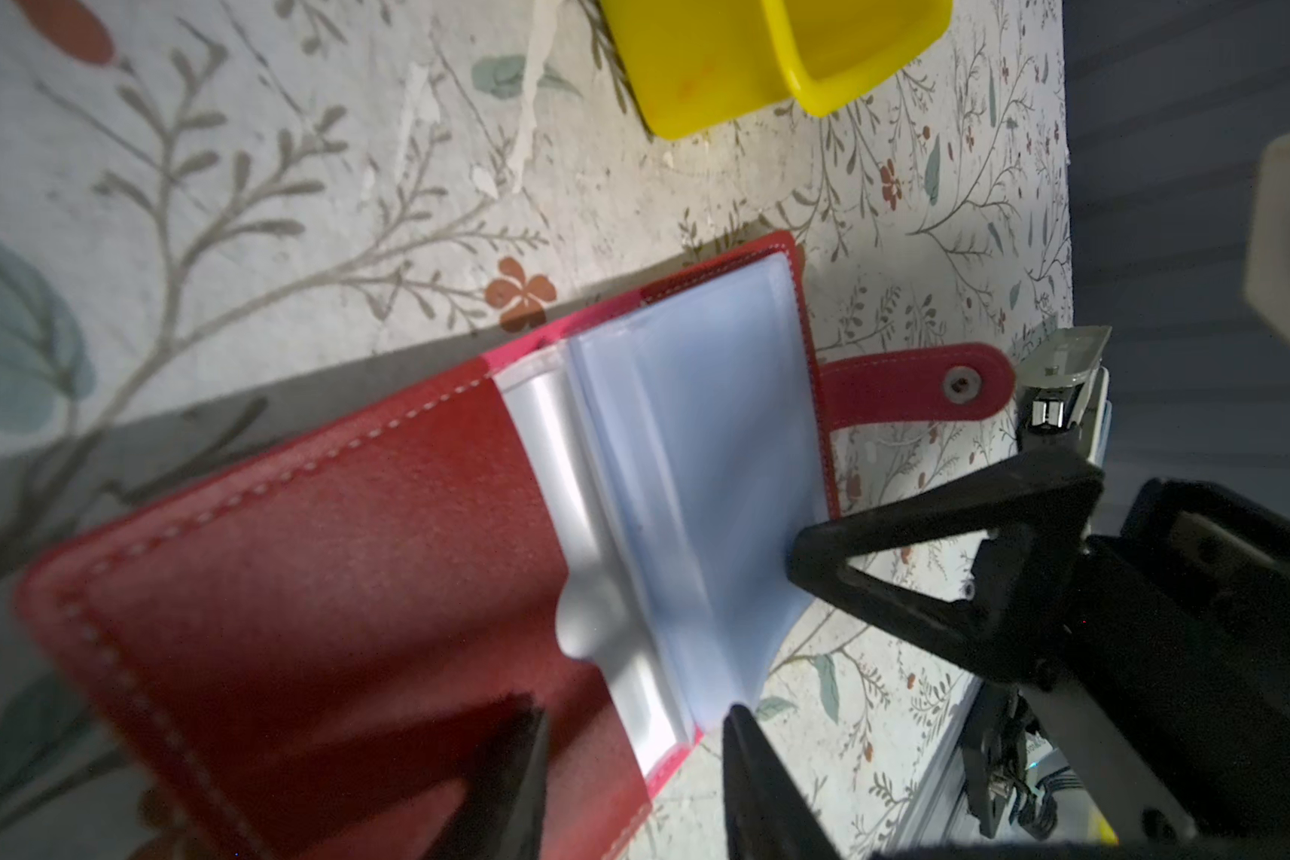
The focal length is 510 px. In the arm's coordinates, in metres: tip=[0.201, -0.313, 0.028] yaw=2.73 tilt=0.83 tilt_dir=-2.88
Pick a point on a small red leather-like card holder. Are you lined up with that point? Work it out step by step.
Small red leather-like card holder: at (302, 629)
Where the gripper would land if it went straight down: (583, 713)
Offset right in the image: about -0.049 m
Offset up in the image: about 0.028 m
Image right, in the arm's axes = (cos(yaw), sin(yaw)) = (cos(2.73), sin(2.73)) = (-0.916, 0.400)
Image up, in the arm's axes = (-sin(yaw), cos(yaw)) = (-0.400, -0.916)
Move = offset right * image right + offset up * image up = -0.049 * (-0.916, 0.400) + 0.028 * (-0.400, -0.916) = (0.034, -0.045) m
New position = tip + move = (0.201, -0.313) + (0.034, -0.045) = (0.235, -0.358) m
Distance to move = sqrt(0.034^2 + (-0.045)^2) = 0.056 m
Lined up (within 0.02 m)? 0.056 >= 0.02, so no
